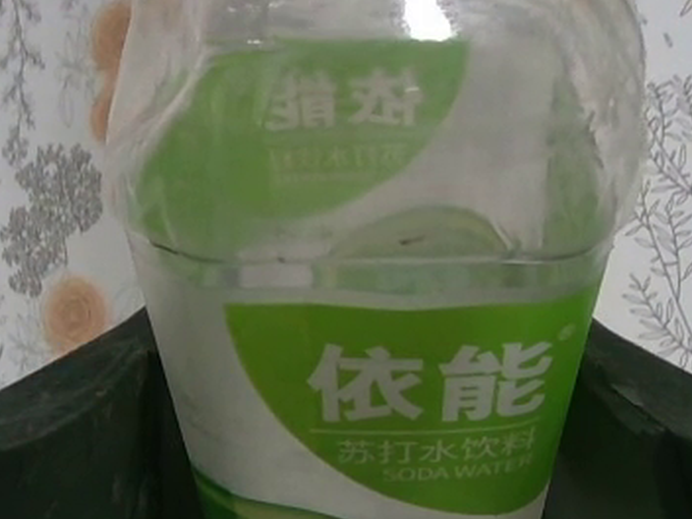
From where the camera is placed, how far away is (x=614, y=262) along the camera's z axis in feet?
1.022

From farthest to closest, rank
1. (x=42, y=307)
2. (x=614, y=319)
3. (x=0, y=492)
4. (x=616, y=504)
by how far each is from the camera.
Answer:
(x=42, y=307)
(x=614, y=319)
(x=616, y=504)
(x=0, y=492)

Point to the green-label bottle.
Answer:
(372, 207)

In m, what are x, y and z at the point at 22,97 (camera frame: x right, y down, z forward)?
(-0.176, -0.088, 0.415)

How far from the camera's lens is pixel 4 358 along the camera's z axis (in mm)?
424

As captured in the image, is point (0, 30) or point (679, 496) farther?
point (0, 30)

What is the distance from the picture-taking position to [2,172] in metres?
0.421

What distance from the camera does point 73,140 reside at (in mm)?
403

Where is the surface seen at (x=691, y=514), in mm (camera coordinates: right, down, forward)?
(30, 22, 69)

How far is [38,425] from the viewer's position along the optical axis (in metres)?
0.074

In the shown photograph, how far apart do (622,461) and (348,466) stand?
31 mm

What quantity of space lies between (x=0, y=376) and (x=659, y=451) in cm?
41.5

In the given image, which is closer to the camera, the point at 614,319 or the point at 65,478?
the point at 65,478

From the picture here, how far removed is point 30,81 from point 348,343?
0.389 metres

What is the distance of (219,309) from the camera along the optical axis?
0.080 meters

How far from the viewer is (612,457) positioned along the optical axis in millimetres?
86

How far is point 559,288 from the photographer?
0.257ft

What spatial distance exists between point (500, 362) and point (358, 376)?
0.015m
